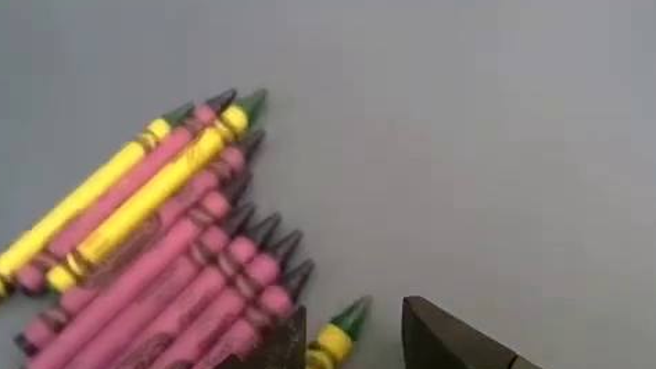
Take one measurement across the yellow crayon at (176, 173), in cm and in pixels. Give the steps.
Real size ≈ 9.1 cm
Opposite edges: (53, 286), (264, 93)
Size in the image = √((264 − 53)² + (286 − 93)²) = 286 px
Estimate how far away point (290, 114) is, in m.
0.155
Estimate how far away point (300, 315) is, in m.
0.093
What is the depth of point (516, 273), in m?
0.119
